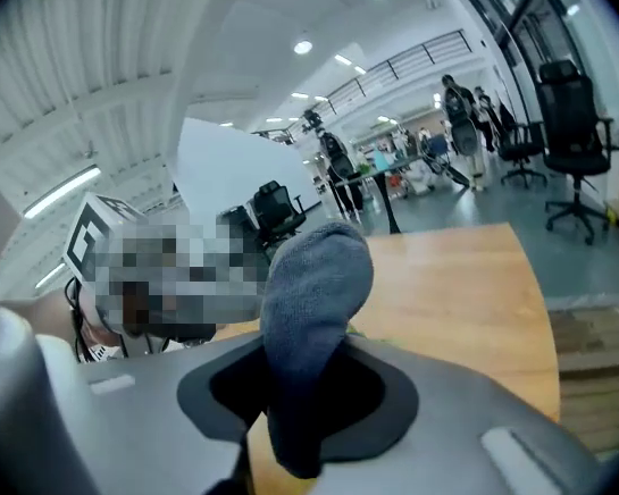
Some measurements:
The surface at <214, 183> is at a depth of 3288 mm.
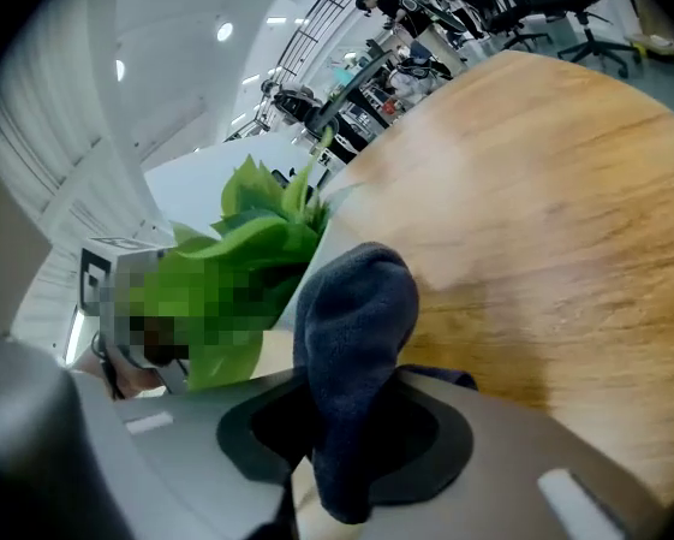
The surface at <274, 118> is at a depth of 5951 mm.
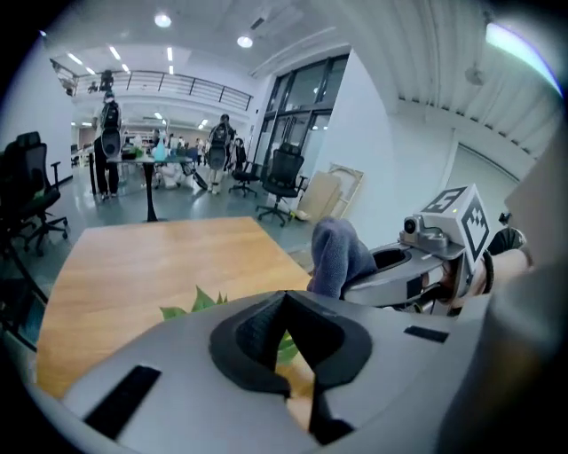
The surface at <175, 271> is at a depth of 400 mm.
